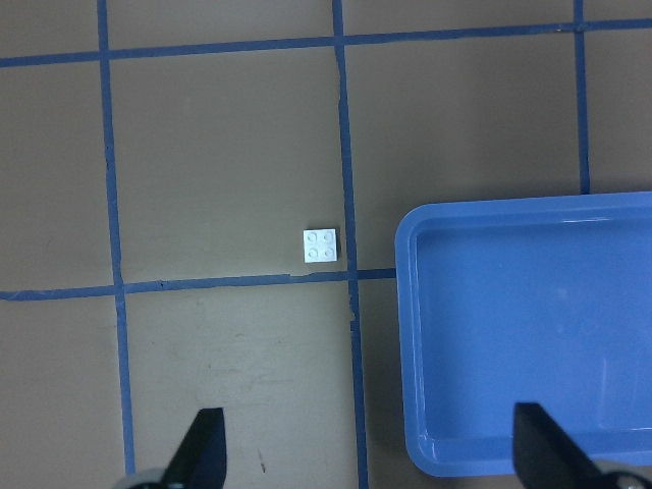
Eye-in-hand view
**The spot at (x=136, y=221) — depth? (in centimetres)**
48.7

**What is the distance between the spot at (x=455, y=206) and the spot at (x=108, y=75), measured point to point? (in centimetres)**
37.5

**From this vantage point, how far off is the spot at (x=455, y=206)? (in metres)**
0.452

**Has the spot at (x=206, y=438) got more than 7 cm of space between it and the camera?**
yes

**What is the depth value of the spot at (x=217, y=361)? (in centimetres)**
48.8

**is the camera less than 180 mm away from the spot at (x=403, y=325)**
no

